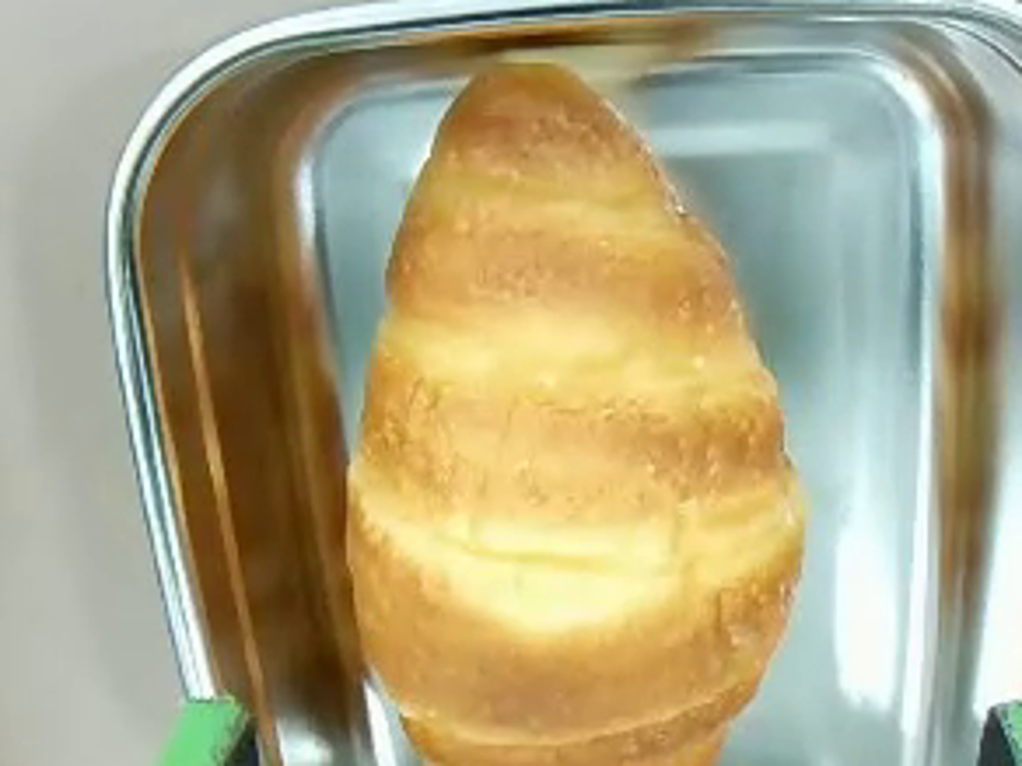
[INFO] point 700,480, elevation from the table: 4.4 cm
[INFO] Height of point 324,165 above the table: 0.0 cm
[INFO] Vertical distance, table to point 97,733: 0.0 cm
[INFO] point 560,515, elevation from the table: 4.9 cm
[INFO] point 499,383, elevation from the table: 4.4 cm
